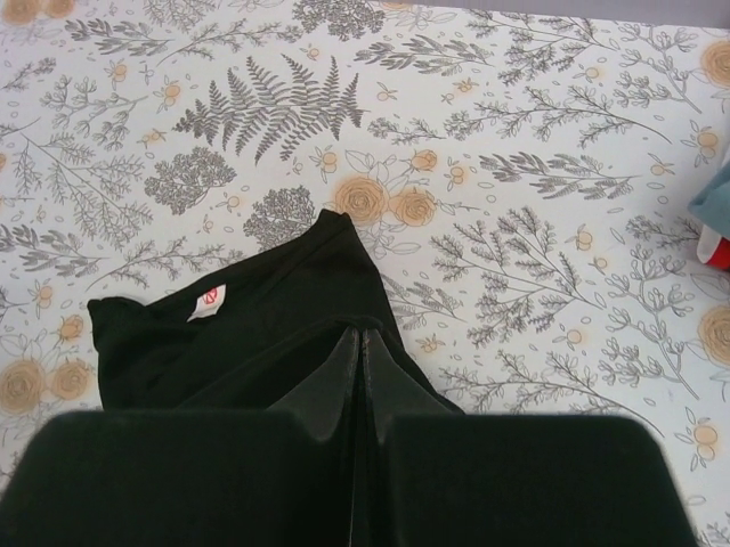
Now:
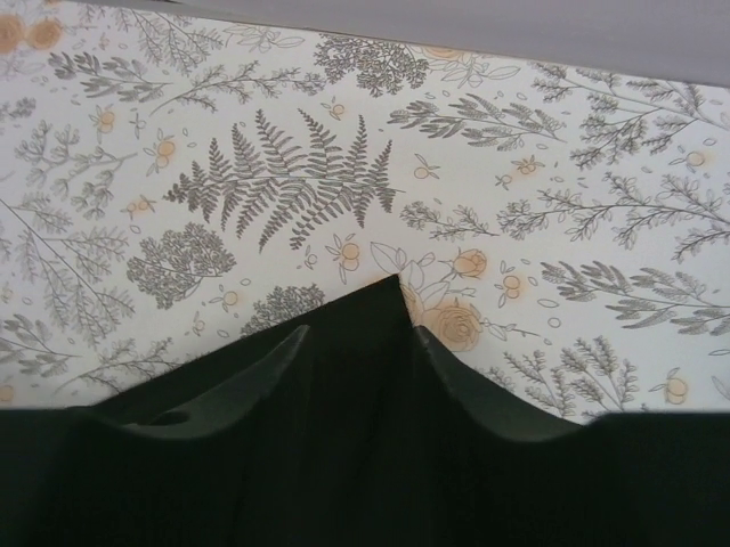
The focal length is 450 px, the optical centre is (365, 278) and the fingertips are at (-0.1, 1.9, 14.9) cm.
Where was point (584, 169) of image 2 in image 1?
[509, 85]
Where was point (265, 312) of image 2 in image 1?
[262, 210]
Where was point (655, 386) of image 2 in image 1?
[568, 239]
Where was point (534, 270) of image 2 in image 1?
[474, 162]
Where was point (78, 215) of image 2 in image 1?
[99, 148]
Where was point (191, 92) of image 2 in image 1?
[191, 46]
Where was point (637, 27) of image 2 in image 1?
out of view
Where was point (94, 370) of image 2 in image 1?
[121, 268]
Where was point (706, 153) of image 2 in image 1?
[600, 68]
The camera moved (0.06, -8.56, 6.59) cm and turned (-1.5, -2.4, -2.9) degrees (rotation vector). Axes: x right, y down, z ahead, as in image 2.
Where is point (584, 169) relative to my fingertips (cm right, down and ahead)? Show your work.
Match in image 1: (509, 85)
Lens distortion: small
Without the rotation = (509, 85) rotated by (1.5, 2.4, 2.9) degrees = (542, 76)
Disparity in y = 76 - 169 = -93 px
Pixels from centre = 76 - 278 = -202 px
Depth = (focal length * move down - pixels from centre * move ahead) / disparity = (450 * (-8.56) - (-202) * 6.59) / (-93) = (-3852 - (-1331.18)) / (-93) = -2520.82 / (-93) = 27.1 cm
Right of the camera ~ 13.3 cm
Down from the camera ~ -6.7 cm
From the fingertips = (right, down, depth) - fingertips = (13.3, -6.7, 27.1) - (-0.1, 1.9, 14.9) = (13.4, -8.6, 12.2) cm
Would closing now pinch that exact spot? no
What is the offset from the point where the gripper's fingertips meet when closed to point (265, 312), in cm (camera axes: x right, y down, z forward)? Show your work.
Match in image 1: (262, 210)
Lens distortion: small
Without the rotation = (262, 210) rotated by (1.5, 2.4, 2.9) degrees = (285, 194)
Disparity in y = 194 - 312 = -118 px
Pixels from centre = 194 - 278 = -84 px
Depth = (focal length * move down - pixels from centre * move ahead) / disparity = (450 * (-8.56) - (-84) * 6.59) / (-118) = (-3852 - (-553.56)) / (-118) = -3298.44 / (-118) = 28.0 cm
Right of the camera = (x - centre x) * depth / focal length = (265 - 365) * 28.0 / 450 = -6.2 cm
Down from the camera = (y - centre y) * depth / focal length = (312 - 278) * 28.0 / 450 = 2.1 cm
From the fingertips = (right, down, depth) - fingertips = (-6.2, 2.1, 28.0) - (-0.1, 1.9, 14.9) = (-6.1, 0.2, 13.1) cm
Would closing now pinch that exact spot? no
